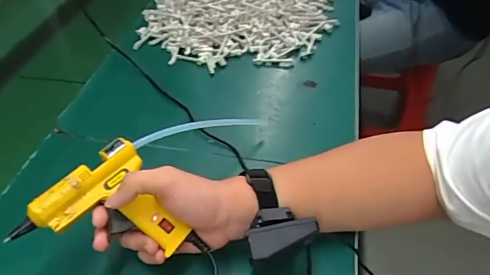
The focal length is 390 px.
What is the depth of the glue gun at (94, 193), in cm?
39.1
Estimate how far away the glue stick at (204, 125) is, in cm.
48.4
